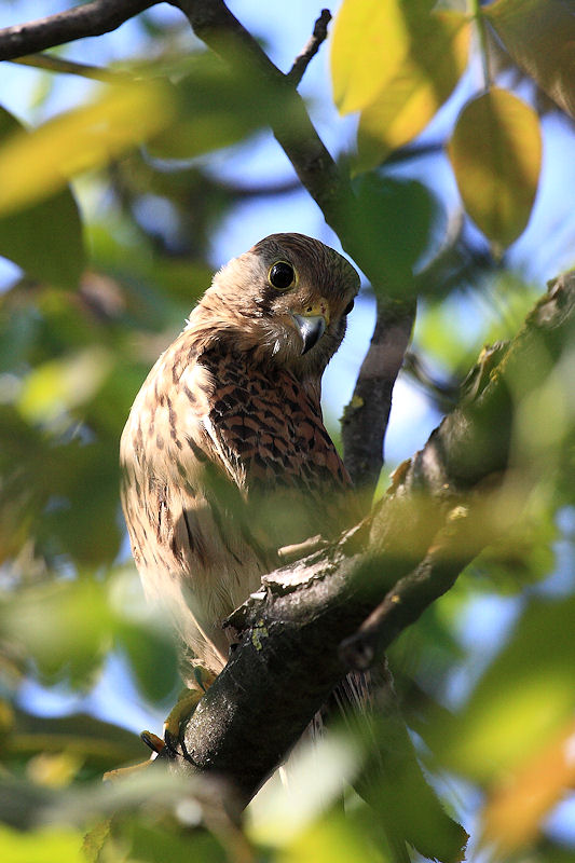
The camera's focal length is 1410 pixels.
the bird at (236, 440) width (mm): 107
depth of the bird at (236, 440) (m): 0.665
